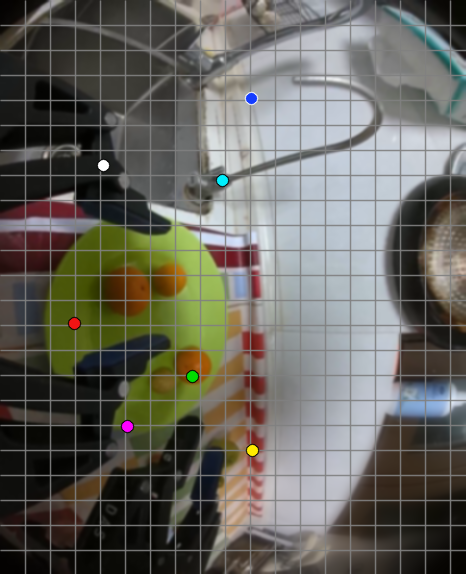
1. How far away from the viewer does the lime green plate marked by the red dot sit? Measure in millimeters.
roughly 145 mm
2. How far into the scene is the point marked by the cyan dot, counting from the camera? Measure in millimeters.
roughly 269 mm
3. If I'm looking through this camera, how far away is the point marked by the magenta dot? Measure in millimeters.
roughly 164 mm
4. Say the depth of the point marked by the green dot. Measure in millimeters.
roughly 219 mm
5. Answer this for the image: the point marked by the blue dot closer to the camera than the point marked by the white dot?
no
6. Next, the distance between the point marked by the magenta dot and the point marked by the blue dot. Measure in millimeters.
roughly 558 mm
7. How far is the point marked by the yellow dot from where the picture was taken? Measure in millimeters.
roughly 354 mm
